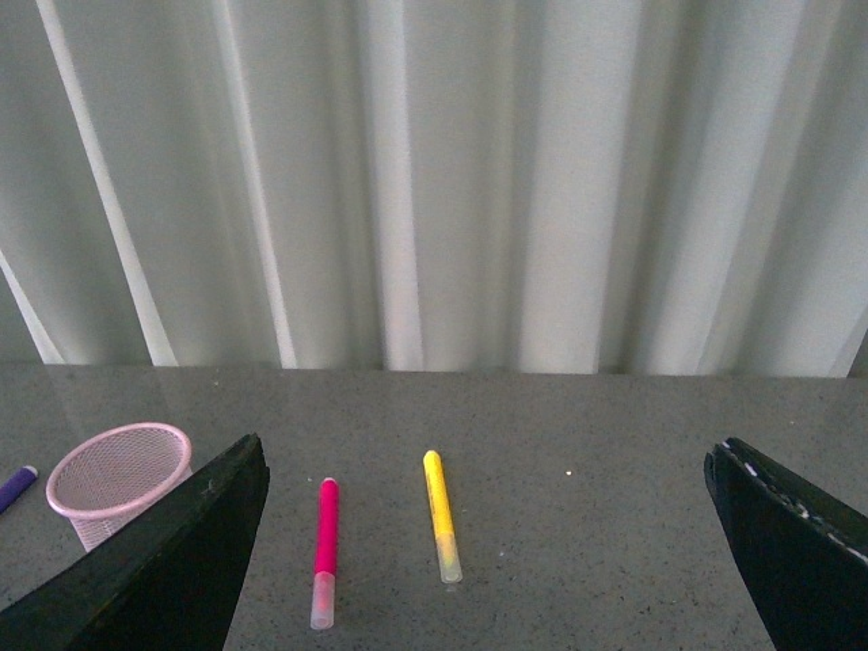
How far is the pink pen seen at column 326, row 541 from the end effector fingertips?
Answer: 0.364 m.
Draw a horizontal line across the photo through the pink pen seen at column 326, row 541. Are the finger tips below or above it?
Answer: Above.
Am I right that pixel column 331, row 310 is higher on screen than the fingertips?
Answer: Yes.
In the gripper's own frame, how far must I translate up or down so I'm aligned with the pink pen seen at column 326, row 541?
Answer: Down by 0.284 m.
